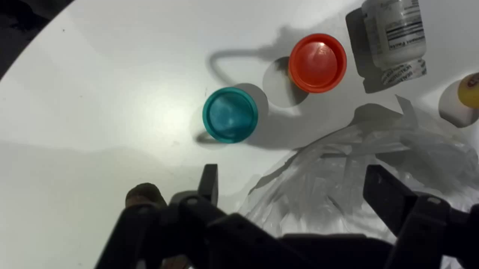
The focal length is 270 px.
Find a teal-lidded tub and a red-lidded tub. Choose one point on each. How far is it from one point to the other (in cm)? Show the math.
Teal-lidded tub: at (230, 115), depth ≈ 25.2 cm
Red-lidded tub: at (317, 63), depth ≈ 24.8 cm
Offset across the image ≈ 9.1 cm
Depth offset = 25.2 − 24.8 = 0.4 cm
Total distance = √(offset across the image² + depth offset²) = √(9.1² + 0.4²) = 9.1 cm
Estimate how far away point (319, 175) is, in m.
0.310
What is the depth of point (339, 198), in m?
0.317
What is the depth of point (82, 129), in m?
0.305
